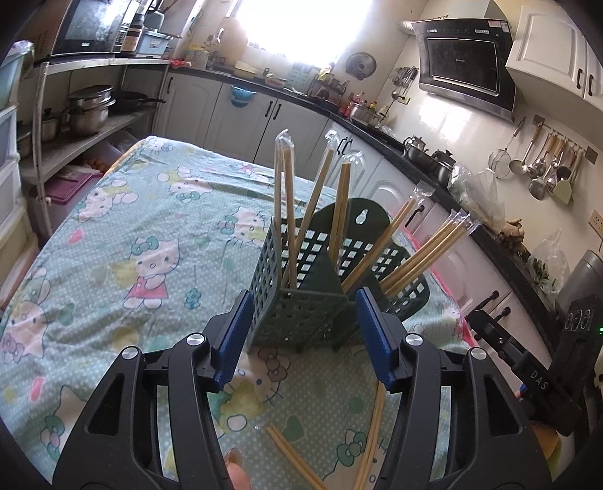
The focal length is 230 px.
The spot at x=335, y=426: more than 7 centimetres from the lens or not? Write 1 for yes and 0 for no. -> 1
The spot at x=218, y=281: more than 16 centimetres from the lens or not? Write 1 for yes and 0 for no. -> 1
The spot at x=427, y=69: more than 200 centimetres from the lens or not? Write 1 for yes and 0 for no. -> 0
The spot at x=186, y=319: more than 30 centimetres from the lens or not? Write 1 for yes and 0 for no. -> 0
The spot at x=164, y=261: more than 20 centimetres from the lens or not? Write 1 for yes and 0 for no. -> 1
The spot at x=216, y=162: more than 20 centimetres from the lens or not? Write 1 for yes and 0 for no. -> 1
